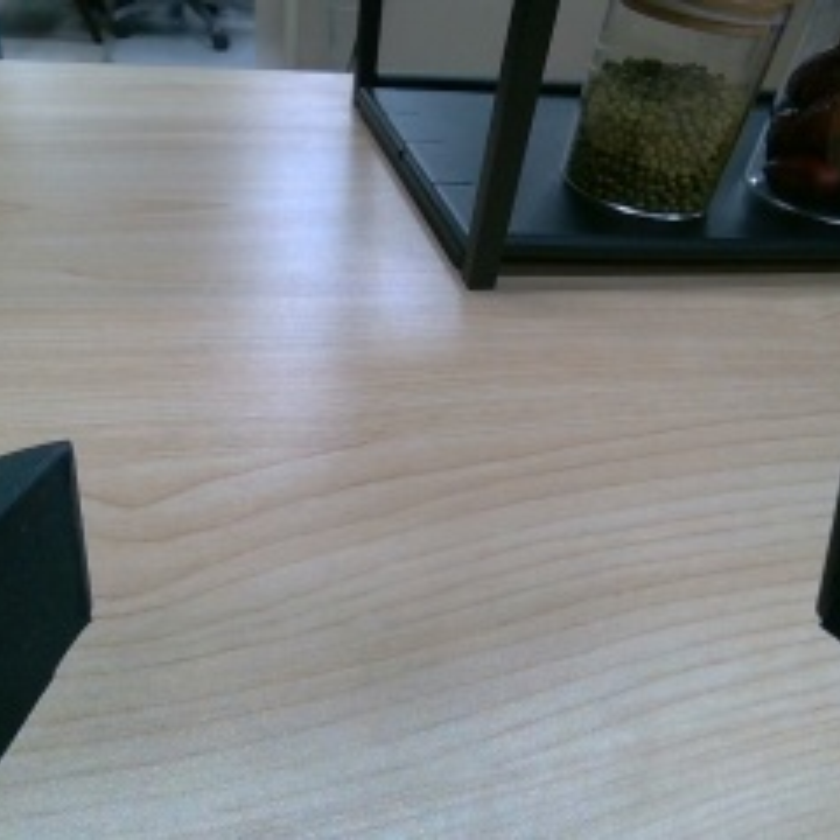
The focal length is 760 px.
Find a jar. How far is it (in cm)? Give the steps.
Location: (684, 50)
Endpoints: (588, 67), (744, 119)
Span in the image = √((744 − 588)² + (119 − 67)²) = 164 px
Real span ≈ 6.2 cm
Distance = focal length × real span ÷ span in the image = 760 × 6.2 ÷ 164 = 28.7 cm
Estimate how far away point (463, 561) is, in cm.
16.6
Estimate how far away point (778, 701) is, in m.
0.15
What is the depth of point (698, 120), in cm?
28.3
